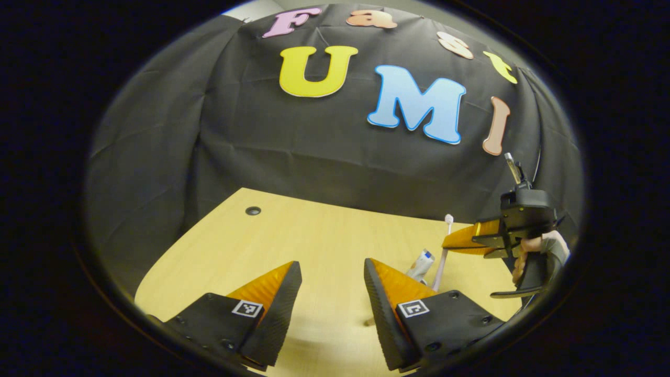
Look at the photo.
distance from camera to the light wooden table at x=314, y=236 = 470 millimetres
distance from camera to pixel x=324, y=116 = 591 millimetres
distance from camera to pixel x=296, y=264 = 136 millimetres
